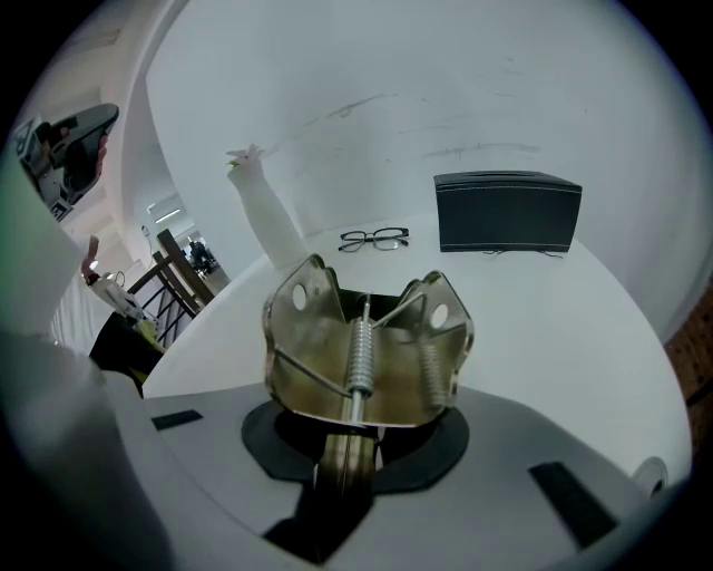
How much distance separates the camera from the surface at x=368, y=128? [centimeters] 28.9 centimetres
The surface at x=453, y=182: more than 12 centimetres from the lens or not? Yes
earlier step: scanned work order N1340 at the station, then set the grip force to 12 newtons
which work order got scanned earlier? work order N1340
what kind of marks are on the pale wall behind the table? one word scuffs
Say the depth of the surface at x=504, y=235. [centimeters] 17.7 centimetres
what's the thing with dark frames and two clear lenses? it's a pair of glasses.
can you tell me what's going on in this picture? a fisheye view from a gripper with a springy metal part in front, facing a white table that holds a white vase, a pair of glasses and a black box.
Which has more distance from the camera: the black box located at x=507, y=212 or the surface at x=335, y=226? The surface at x=335, y=226
